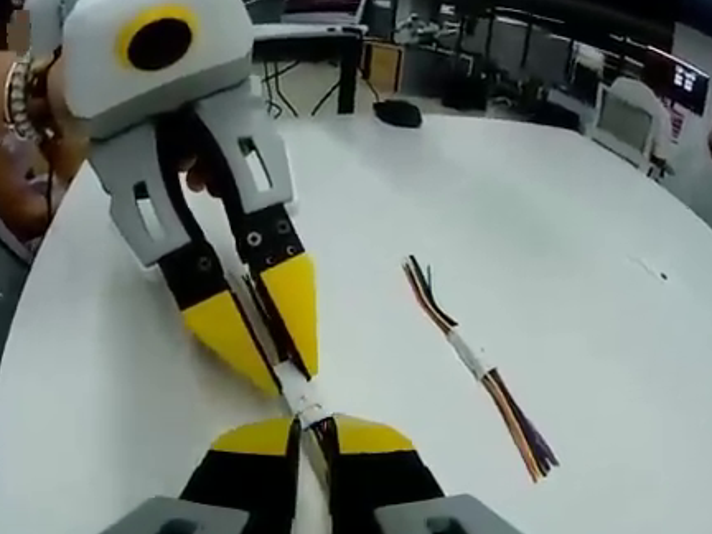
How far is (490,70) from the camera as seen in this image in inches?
158.50

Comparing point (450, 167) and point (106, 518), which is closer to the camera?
point (106, 518)

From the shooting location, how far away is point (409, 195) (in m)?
0.332

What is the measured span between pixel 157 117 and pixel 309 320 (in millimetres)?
107

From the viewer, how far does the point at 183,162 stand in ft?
0.488

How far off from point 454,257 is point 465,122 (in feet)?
1.574

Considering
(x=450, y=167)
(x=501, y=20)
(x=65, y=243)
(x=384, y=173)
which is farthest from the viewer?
(x=501, y=20)

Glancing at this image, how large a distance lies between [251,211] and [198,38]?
2.77 inches

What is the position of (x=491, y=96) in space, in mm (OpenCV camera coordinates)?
(1940, -2300, 4124)

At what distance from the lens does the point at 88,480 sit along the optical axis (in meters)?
0.098

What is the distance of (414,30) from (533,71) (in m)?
1.800

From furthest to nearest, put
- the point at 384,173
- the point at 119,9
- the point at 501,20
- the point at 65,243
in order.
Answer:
the point at 501,20
the point at 384,173
the point at 65,243
the point at 119,9

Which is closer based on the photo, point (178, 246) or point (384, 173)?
point (178, 246)

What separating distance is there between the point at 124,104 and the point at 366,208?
225mm

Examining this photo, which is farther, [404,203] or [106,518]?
[404,203]

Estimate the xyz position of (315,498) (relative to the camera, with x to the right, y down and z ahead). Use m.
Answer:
(-0.013, 0.095, 0.120)

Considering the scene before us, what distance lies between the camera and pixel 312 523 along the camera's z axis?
0.362ft

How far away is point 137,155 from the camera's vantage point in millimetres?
118

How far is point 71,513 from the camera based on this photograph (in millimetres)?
82

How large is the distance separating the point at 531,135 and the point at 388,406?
704mm

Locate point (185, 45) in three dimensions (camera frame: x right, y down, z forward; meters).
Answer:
(-0.055, -0.076, 0.090)

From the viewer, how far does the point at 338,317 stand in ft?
0.655

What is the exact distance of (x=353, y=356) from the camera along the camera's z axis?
0.179m
